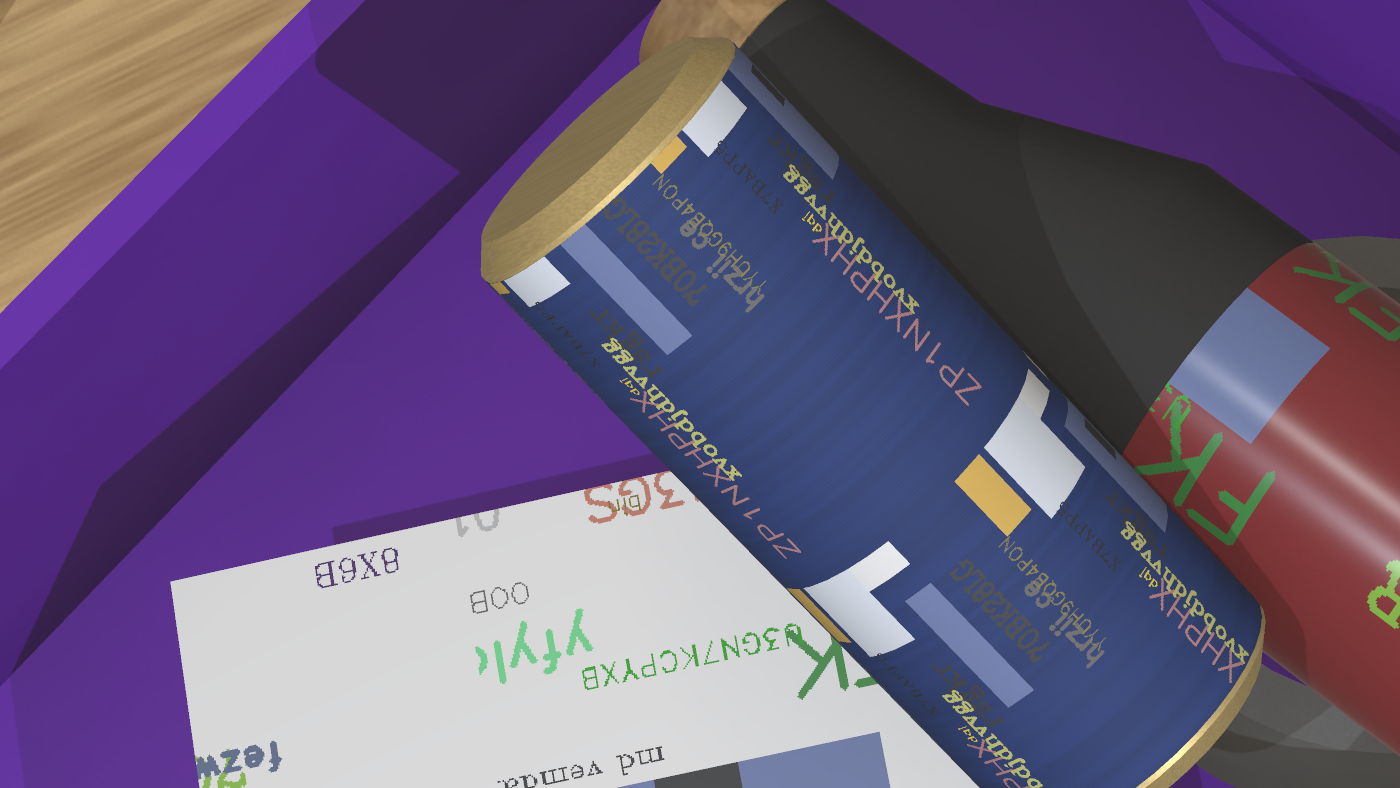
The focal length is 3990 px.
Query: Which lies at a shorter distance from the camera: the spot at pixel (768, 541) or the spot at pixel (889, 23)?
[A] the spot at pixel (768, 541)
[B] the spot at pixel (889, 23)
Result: [A]
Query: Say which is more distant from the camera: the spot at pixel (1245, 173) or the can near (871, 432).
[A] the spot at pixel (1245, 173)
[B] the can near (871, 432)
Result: [A]
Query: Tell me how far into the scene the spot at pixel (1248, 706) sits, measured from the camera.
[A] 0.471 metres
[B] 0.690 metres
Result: [B]
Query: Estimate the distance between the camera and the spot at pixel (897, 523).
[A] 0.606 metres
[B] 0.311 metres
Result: [A]
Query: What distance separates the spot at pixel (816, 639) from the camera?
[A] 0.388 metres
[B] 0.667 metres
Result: [B]
